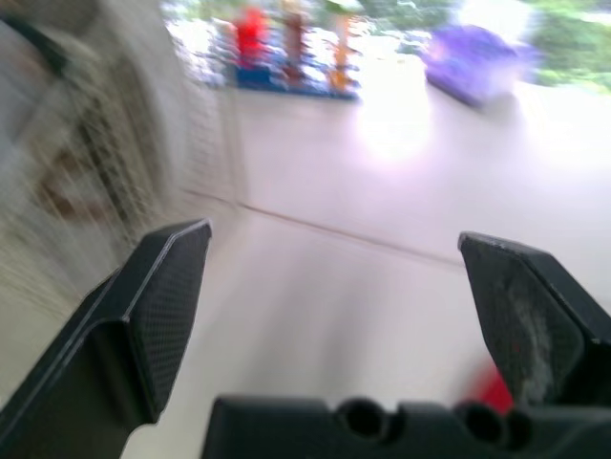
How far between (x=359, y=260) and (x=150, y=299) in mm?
214

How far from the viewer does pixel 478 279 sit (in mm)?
92

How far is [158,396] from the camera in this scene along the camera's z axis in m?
0.067

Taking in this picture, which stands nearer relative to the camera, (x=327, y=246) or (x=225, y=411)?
(x=225, y=411)

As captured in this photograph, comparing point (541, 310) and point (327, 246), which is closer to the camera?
point (541, 310)

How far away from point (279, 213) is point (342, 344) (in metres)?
0.126

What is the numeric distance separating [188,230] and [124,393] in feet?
0.116

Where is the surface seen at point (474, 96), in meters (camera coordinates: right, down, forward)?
(0.201, -0.164, 0.442)

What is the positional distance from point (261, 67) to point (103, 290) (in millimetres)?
468

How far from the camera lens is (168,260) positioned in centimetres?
7.2

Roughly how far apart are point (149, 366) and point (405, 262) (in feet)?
0.726

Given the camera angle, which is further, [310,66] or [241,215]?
[310,66]

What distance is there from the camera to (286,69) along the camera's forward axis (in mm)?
475

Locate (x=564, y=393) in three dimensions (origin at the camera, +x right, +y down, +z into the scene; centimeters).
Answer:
(4.3, 2.7, 6.2)

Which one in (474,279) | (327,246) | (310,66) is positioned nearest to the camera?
(474,279)

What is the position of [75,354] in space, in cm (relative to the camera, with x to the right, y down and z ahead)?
(-3.3, 1.7, 5.3)

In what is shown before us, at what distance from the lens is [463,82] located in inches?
17.94

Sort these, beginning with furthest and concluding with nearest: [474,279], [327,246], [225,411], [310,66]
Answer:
1. [310,66]
2. [327,246]
3. [474,279]
4. [225,411]

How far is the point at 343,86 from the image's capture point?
467 mm

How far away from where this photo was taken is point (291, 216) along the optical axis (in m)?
0.302

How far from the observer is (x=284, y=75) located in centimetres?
47.6

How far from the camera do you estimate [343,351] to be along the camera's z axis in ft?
0.708
